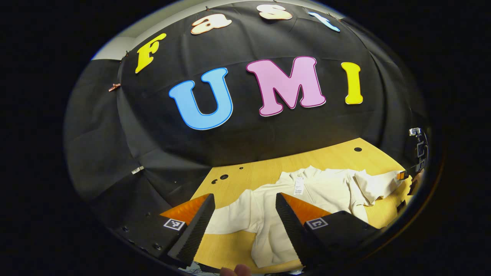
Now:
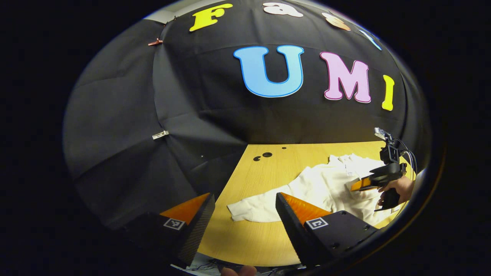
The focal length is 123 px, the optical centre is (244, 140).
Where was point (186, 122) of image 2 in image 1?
[155, 157]
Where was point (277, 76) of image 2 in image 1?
[208, 108]
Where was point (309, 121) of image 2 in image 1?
[255, 141]
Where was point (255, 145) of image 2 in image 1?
[218, 168]
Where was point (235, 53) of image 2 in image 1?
[170, 94]
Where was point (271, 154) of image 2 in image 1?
[227, 176]
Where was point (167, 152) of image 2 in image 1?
[147, 182]
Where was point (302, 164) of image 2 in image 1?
[251, 184]
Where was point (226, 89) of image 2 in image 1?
[174, 126]
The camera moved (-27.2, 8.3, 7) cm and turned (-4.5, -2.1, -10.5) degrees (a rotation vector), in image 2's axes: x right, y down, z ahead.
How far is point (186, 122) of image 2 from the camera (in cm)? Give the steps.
Same point in image 1: (155, 157)
Lens distortion: too large to triangulate
Depth ≈ 64.7 cm
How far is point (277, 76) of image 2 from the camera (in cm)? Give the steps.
Same point in image 1: (208, 108)
Lens distortion: too large to triangulate
Depth ≈ 49.1 cm
